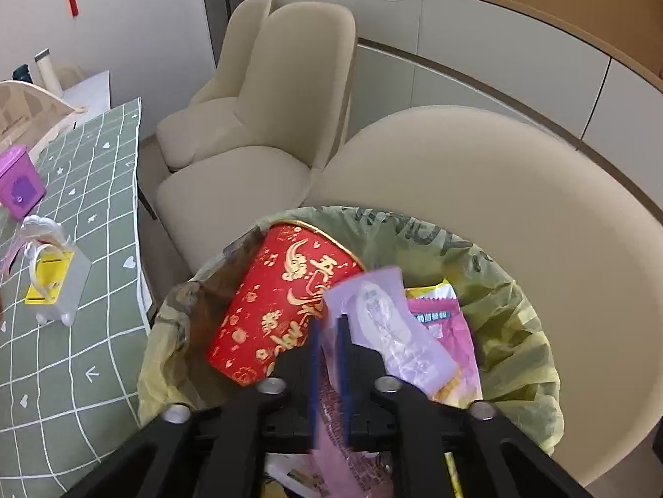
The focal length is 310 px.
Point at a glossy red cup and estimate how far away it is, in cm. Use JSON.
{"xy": [282, 307], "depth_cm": 13.5}
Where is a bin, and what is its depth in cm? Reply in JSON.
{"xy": [513, 312], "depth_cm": 16.7}
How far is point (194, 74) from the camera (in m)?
1.720
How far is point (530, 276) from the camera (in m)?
0.174
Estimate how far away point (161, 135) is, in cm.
103.4
